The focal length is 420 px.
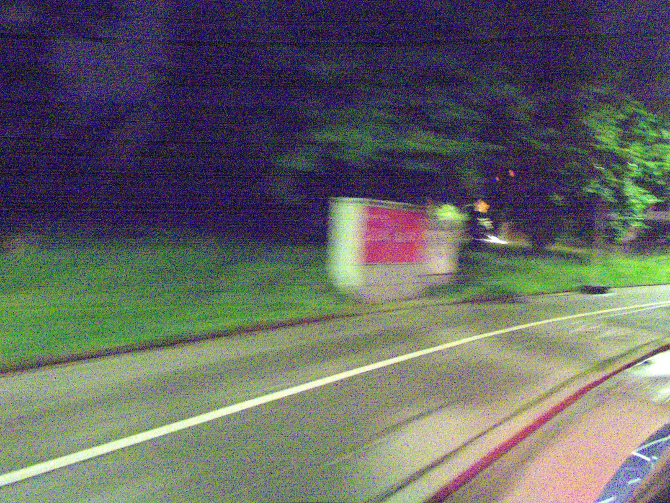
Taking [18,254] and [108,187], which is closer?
[18,254]

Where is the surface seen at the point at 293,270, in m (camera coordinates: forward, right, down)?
(7.96, -0.80, 0.35)

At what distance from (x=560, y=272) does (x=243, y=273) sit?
980cm

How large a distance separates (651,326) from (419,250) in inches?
162

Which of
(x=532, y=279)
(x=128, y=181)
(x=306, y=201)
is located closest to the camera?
(x=532, y=279)

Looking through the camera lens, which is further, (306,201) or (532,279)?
(306,201)

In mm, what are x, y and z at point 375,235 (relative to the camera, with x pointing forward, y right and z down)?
(8016, 775, -299)

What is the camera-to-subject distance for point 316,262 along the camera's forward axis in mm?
8925

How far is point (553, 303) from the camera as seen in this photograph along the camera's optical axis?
9320 mm

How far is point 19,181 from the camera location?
12392 millimetres

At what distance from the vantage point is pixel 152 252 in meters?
7.53

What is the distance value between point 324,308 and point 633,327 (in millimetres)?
5240

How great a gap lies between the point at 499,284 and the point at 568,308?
1808mm

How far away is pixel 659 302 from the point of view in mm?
10400

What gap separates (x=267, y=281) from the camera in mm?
6992

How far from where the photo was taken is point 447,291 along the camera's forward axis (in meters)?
9.26

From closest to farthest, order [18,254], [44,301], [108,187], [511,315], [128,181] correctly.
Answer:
[44,301], [18,254], [511,315], [128,181], [108,187]

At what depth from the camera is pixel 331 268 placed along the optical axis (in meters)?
8.53

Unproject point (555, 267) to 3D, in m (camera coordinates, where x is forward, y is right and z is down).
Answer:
(13.73, 7.03, 0.48)

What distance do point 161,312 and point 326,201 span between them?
19.1 meters

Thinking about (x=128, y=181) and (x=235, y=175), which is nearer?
(x=128, y=181)

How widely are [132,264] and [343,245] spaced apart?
371cm

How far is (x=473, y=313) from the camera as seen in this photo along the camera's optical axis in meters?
7.81
